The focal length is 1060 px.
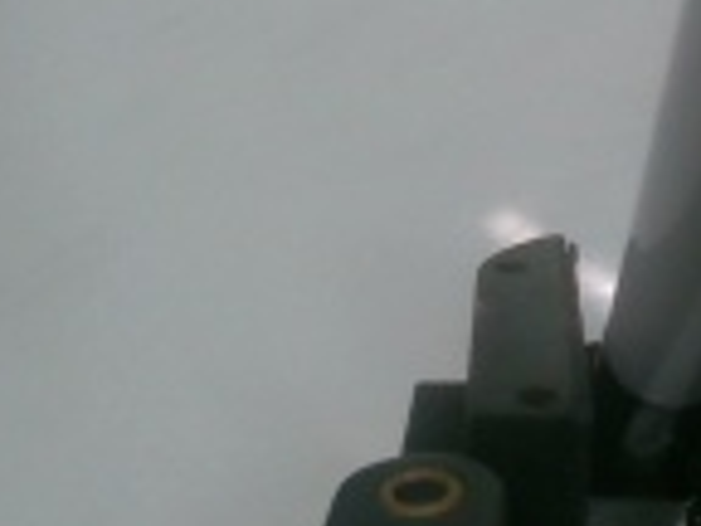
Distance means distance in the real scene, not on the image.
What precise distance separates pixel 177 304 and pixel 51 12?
6.9 centimetres

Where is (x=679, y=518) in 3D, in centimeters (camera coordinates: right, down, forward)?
(3.0, 2.3, 9.2)

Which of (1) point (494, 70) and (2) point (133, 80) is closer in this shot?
(1) point (494, 70)

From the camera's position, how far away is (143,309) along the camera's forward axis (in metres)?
0.163

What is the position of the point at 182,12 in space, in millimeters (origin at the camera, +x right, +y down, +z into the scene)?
(-26, -41, 181)

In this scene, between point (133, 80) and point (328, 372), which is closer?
point (328, 372)

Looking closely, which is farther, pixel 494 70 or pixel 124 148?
pixel 124 148

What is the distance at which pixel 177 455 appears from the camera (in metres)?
0.151

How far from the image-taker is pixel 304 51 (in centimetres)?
16.4

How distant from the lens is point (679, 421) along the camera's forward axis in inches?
3.45

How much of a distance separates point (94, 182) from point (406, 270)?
0.061 m

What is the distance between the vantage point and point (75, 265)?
17.4cm

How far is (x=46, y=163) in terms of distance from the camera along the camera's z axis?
185 millimetres

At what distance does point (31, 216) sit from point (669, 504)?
12.4 cm

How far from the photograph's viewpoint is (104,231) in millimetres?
173

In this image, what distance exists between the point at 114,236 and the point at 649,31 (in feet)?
0.286

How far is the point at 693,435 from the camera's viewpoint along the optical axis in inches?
3.49

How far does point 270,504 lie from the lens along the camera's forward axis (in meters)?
0.140

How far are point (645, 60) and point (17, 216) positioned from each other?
10.6 cm

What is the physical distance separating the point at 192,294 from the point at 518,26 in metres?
0.060

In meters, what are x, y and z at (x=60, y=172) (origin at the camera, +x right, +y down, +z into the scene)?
(-0.046, -0.015, 0.183)
